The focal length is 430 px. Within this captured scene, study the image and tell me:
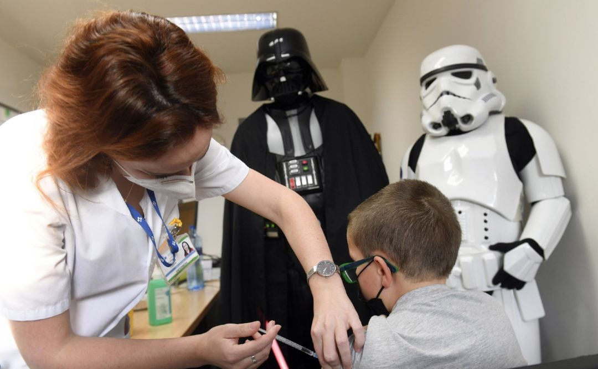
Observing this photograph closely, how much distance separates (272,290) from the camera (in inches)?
79.0

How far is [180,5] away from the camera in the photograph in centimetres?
356

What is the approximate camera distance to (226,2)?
3533 millimetres

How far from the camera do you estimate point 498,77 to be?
6.97ft

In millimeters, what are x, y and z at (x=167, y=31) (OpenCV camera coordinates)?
(-234, -272, 760)

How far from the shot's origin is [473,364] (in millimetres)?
856

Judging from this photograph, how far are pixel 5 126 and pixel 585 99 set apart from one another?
5.69ft

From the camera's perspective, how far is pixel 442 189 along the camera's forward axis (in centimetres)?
166

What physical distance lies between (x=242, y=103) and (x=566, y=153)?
4337 millimetres

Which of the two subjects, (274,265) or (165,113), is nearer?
(165,113)

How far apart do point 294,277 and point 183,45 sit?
145 centimetres

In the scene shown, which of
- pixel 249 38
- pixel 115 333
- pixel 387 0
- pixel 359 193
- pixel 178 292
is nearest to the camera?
pixel 115 333

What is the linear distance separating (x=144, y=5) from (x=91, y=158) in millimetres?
3345

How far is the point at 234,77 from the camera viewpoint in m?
5.56

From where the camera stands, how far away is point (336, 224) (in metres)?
1.95

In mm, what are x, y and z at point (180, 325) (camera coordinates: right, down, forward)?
(-513, 611, 1853)

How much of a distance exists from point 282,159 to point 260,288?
2.03 feet

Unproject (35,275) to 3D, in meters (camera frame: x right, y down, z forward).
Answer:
(-0.44, 0.15, 0.72)

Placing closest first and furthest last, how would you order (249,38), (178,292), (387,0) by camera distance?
(178,292) → (387,0) → (249,38)

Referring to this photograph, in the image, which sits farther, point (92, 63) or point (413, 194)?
point (413, 194)

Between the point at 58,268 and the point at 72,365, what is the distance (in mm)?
174

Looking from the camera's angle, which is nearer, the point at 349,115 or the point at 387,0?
the point at 349,115

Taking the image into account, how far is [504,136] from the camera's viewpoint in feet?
5.31
